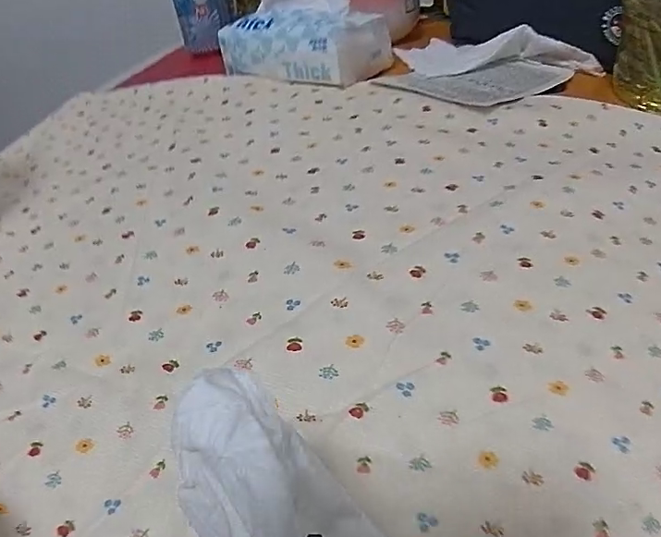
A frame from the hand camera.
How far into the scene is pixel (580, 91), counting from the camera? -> 0.473 meters
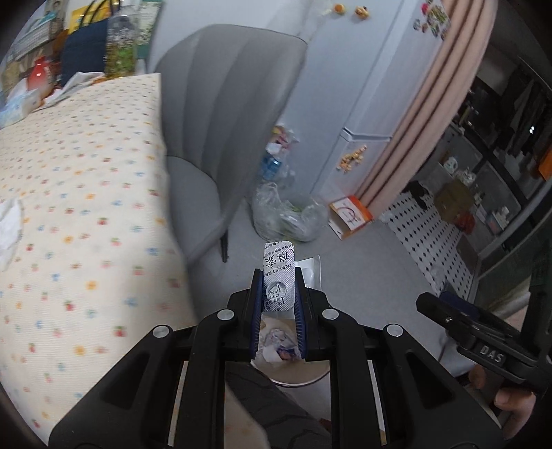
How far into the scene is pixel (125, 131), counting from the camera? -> 0.206 meters
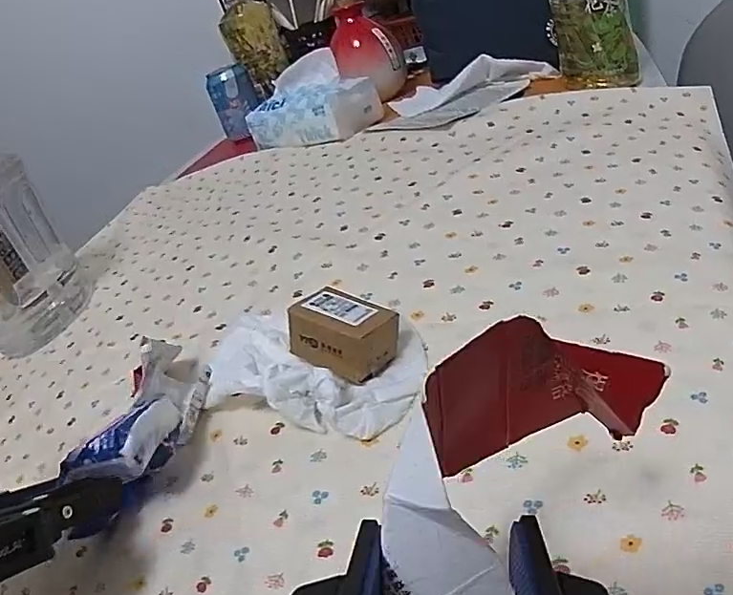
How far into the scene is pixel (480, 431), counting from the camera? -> 0.151 meters
